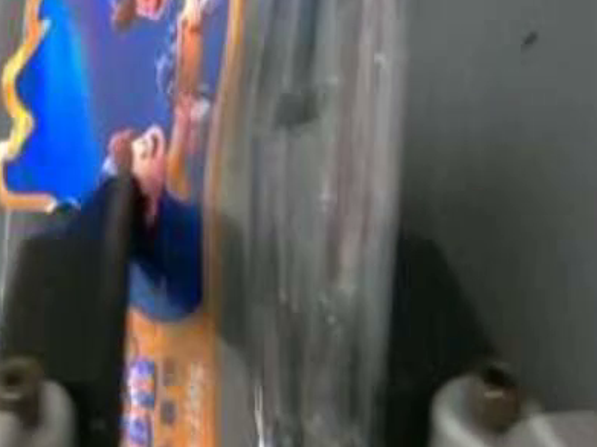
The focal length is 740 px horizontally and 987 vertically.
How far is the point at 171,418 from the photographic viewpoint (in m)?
0.123

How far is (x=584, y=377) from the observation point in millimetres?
110

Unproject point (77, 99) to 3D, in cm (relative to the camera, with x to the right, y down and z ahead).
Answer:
(-4.3, -1.8, 13.8)

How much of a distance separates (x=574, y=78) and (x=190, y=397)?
0.069 meters

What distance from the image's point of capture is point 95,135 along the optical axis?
13.5 centimetres

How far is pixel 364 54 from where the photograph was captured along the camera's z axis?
12.4 cm

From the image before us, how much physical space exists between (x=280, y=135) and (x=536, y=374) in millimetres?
47

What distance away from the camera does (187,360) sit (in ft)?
0.406

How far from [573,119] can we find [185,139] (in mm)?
60

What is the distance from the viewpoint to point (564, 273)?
11.3 cm

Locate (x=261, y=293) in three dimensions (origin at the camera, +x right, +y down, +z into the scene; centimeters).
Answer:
(-0.7, 0.9, 12.3)

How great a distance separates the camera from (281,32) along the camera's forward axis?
128mm

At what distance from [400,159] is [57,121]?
0.066m

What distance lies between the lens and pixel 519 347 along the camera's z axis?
115 millimetres

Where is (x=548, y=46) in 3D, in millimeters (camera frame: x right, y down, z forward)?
(36, -20, 118)

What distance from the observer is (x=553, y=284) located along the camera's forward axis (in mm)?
113

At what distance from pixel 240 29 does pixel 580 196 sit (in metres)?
0.056
